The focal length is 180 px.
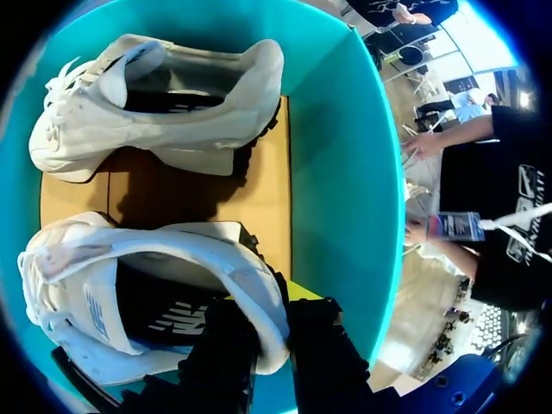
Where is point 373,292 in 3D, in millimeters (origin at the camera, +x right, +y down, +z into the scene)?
(68, 57, 104)

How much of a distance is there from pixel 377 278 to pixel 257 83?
0.457 feet

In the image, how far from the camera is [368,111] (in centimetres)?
10.2

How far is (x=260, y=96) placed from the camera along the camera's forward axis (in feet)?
0.289

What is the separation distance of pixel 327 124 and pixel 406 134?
2484 mm

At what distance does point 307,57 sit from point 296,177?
0.449 ft

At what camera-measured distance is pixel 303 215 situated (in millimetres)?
191

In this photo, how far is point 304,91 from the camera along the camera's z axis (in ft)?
0.574

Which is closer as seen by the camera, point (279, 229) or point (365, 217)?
point (365, 217)

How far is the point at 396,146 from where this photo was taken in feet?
0.297

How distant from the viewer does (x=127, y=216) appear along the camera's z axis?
0.142 m

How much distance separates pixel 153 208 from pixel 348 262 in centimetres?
18.6

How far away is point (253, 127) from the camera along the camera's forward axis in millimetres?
111

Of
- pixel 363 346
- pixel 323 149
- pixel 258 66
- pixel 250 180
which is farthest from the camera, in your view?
pixel 250 180

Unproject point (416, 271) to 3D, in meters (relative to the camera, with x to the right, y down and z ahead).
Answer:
(1.953, 0.831, 1.857)

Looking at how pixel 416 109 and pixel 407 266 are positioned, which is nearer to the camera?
pixel 407 266

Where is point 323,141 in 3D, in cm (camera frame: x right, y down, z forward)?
(4.4, -6.4, 15.4)

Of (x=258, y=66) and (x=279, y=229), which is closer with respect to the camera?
(x=258, y=66)

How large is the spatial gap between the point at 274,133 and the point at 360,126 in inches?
4.59

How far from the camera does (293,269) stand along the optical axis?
209 mm

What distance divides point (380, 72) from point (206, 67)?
9.453 ft

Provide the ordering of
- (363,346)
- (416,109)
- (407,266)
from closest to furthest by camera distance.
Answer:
(363,346), (407,266), (416,109)

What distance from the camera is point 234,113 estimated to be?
93 millimetres
